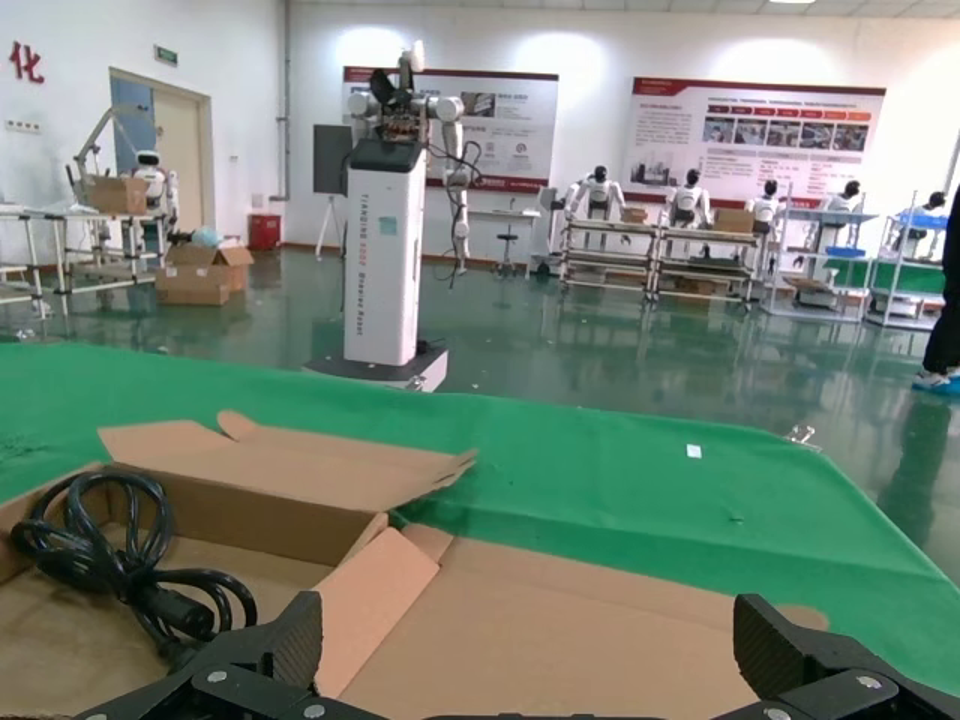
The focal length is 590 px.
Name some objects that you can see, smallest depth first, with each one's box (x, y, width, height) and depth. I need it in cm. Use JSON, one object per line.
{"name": "open cardboard box", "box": [0, 412, 754, 306], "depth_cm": 37.0}
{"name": "black power cable", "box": [10, 471, 246, 198], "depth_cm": 38.0}
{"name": "brown cardboard box", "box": [0, 412, 474, 302], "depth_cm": 43.9}
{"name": "white humanoid robot", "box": [308, 42, 169, 350], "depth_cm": 253.4}
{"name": "metal workbench", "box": [0, 208, 46, 112], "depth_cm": 440.0}
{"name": "brown cardboard box", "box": [86, 176, 62, 40], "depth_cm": 454.8}
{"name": "brown cardboard box", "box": [156, 243, 98, 61], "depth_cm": 487.3}
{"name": "white humanoid robot", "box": [132, 150, 48, 80], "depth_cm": 507.0}
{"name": "white humanoid robot", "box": [744, 180, 39, 94], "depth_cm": 569.3}
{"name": "brown cardboard box", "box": [712, 208, 41, 26], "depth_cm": 577.1}
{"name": "white humanoid robot", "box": [664, 168, 48, 90], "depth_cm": 601.3}
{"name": "wall poster", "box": [621, 78, 264, 129], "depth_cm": 623.4}
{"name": "white humanoid robot", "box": [566, 165, 60, 84], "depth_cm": 629.1}
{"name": "brown cardboard box", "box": [621, 206, 27, 18], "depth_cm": 648.0}
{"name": "wall poster", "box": [344, 68, 216, 126], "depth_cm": 658.3}
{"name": "black tripod screen", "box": [314, 124, 38, 72], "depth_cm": 665.3}
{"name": "red box", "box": [249, 214, 31, 36], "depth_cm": 688.5}

